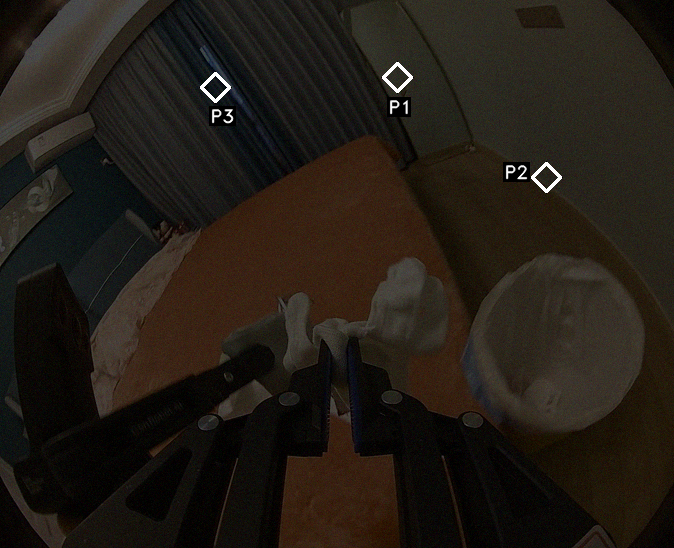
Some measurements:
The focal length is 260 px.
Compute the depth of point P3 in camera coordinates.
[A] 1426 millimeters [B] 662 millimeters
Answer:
[A]
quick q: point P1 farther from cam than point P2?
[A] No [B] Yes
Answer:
[B]
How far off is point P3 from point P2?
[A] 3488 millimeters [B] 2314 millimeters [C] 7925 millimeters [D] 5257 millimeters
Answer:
[B]
